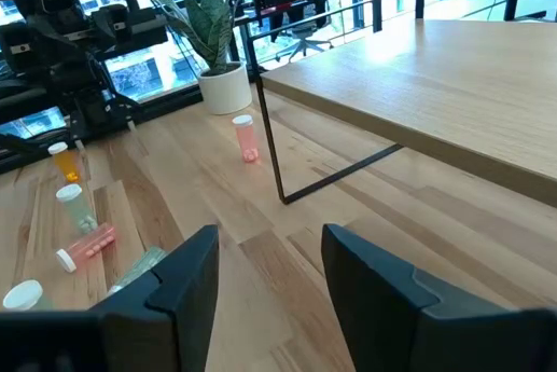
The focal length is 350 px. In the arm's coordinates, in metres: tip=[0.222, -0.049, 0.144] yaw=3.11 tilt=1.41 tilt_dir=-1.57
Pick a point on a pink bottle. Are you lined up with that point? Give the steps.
Pink bottle: at (89, 246)
Spot straight below the gripper: below the picture
Gap right in the picture ≈ -0.216 m
Gap up in the picture ≈ 0.209 m
Picture right, in the arm's axes = (cos(yaw), sin(yaw)) = (cos(3.11), sin(3.11)) = (-1.000, 0.032)
Picture up, in the arm's axes = (-sin(yaw), cos(yaw)) = (-0.032, -1.000)
Move = gap right × picture right + gap up × picture up = -0.216 × (-1.000, 0.032) + 0.209 × (-0.032, -1.000) = (0.209, -0.216) m
Target = tip + move = (0.222, -0.049) + (0.209, -0.216) = (0.431, -0.265) m
Distance to move = √(0.209² + (-0.216)²) = 0.301 m
Lined up (within 0.02 m)? 0.301 ≥ 0.02, so no
